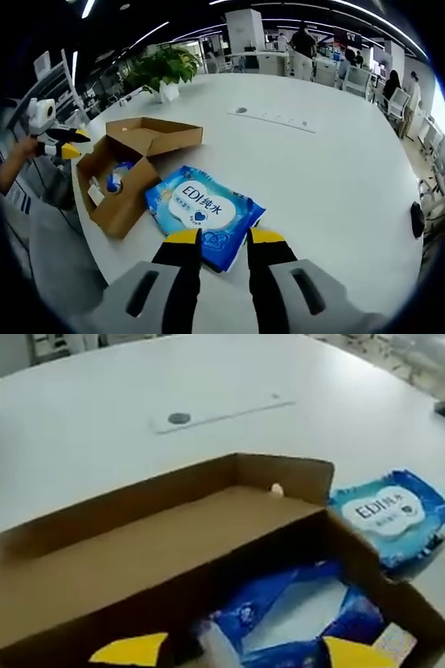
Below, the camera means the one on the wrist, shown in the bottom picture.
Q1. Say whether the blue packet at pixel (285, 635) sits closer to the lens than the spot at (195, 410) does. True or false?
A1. True.

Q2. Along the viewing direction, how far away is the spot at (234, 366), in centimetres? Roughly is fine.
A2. 74 cm.

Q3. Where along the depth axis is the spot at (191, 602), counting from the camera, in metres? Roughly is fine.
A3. 0.23 m.

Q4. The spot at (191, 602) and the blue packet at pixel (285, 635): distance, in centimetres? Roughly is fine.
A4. 7 cm.

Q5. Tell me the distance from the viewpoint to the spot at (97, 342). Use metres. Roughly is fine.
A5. 2.36 m.

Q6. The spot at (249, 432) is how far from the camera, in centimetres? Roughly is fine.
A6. 51 cm.

